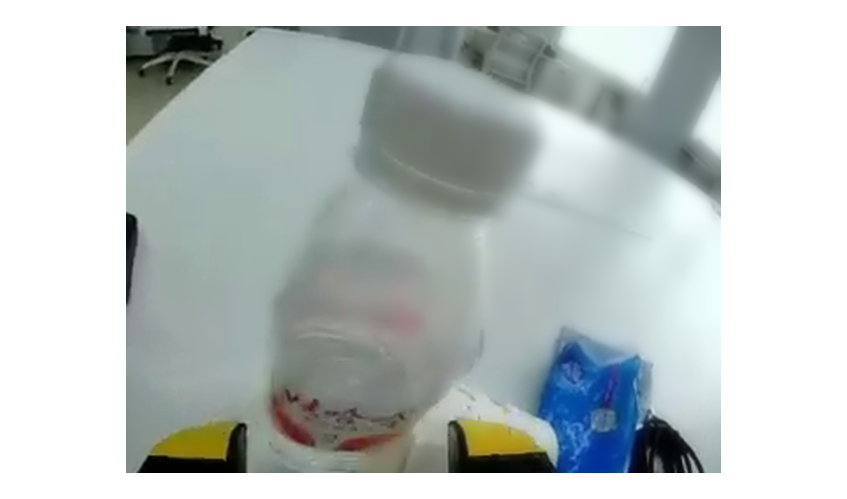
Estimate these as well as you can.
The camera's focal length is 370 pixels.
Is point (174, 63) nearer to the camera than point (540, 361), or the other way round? Point (540, 361).
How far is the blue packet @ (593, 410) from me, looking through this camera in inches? Around 8.2 in.
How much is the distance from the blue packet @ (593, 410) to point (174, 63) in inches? Around 114.1 in.
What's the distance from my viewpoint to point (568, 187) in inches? Around 21.2 in.
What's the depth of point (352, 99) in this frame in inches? Around 19.8 in.
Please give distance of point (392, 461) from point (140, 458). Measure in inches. Around 4.8 in.
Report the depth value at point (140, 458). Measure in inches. Around 4.6 in.
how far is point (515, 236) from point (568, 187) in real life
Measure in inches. Around 9.0 in.
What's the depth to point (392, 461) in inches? Around 4.7 in.
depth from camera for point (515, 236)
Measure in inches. Around 14.7 in.
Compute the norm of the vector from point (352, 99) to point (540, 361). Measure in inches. Around 16.9 in.
